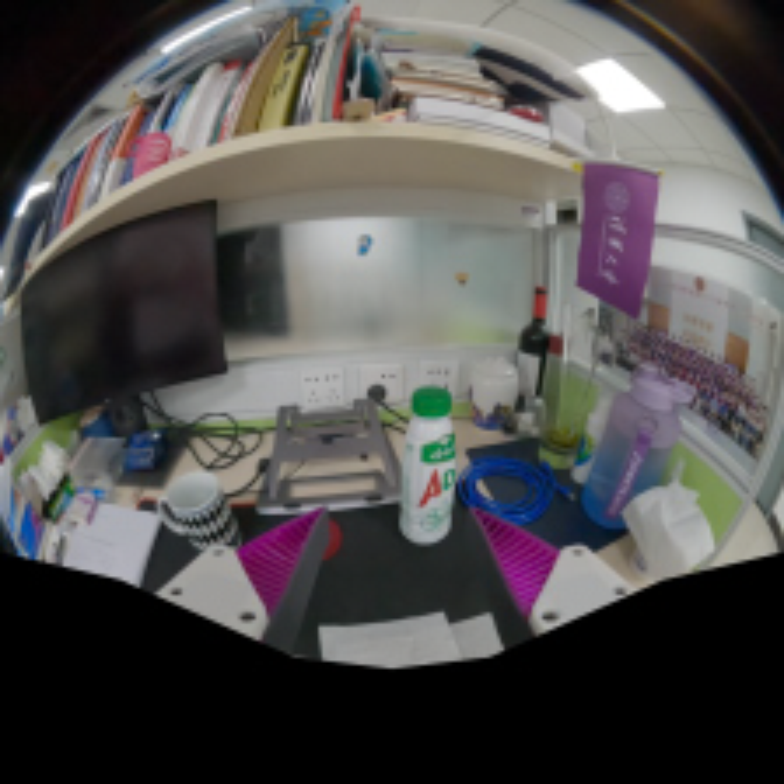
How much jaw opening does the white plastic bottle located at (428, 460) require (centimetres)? 5.2 centimetres
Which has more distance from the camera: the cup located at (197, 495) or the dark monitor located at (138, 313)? the dark monitor
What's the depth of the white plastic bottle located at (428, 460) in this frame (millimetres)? 304 millimetres
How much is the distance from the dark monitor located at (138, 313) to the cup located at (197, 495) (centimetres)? 34.2 centimetres
